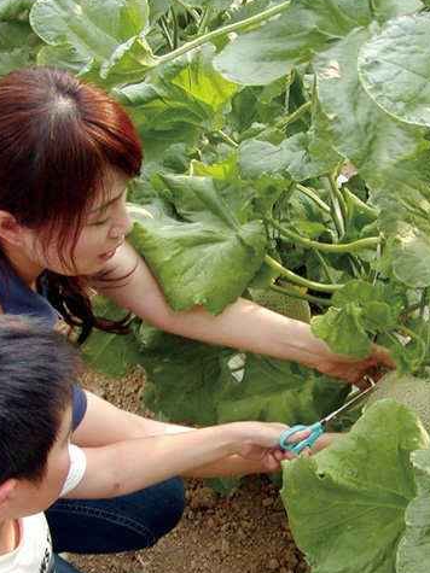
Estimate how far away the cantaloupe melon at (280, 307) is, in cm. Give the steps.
Opposite edges: (248, 292), (311, 313)
True size: about 14.4 cm
Apparent size = sqrt((311 - 248)^2 + (313 - 292)^2) = 66 px
Focal length: about 940 px
Distance from the camera = focal length * true size / apparent size = 940 * 14.4 / 66 = 205.1 cm
